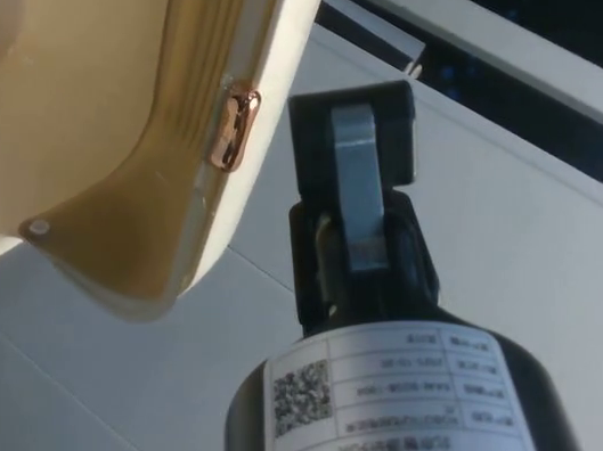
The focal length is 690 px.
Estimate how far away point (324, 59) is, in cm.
112.7
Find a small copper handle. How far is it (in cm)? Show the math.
Position in the image: (244, 100)
Edge pixels: (220, 123), (249, 132)
Size in pixels = √((249 - 220)² + (132 - 123)²) = 30 px
Physical size ≈ 1.3 cm
Distance = focal length × physical size / size in pixels = 690 × 1.3 / 30 = 29.9 cm
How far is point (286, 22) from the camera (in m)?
0.28
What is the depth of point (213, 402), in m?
1.26
